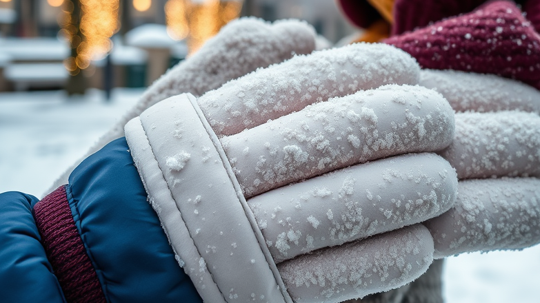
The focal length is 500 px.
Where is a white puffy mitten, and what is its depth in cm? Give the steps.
Pixel: (299, 182)
Edges: (161, 222), (452, 137)
Apparent span = √((452 − 161)² + (222 − 137)²) = 303 px
True span ≈ 18.0 cm
Depth = focal length × true span ÷ apparent span = 500 × 18.0 ÷ 303 = 29.7 cm
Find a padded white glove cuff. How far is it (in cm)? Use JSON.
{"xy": [199, 235], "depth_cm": 27.1}
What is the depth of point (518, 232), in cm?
32.7
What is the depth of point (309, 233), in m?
0.283
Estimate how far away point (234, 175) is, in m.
0.285
